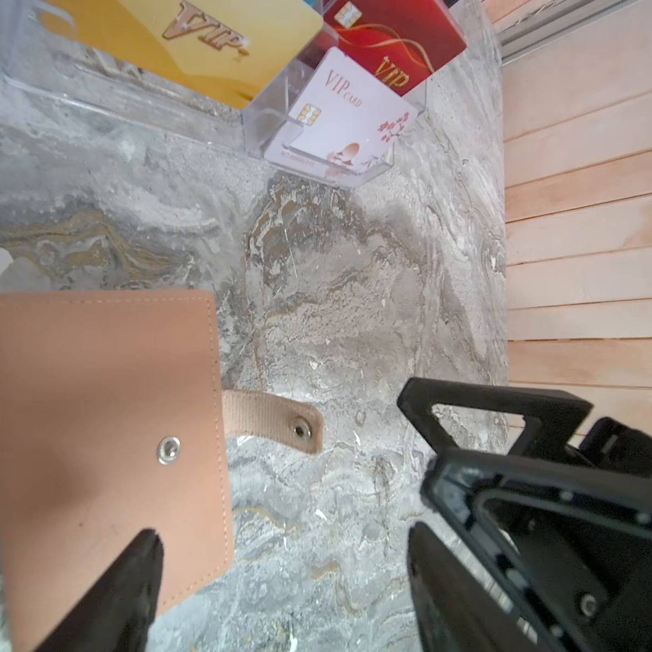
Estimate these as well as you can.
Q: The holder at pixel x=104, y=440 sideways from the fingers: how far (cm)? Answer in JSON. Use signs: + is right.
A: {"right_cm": -5.5}
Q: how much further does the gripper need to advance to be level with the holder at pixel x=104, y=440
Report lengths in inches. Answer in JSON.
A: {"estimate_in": 1.1}
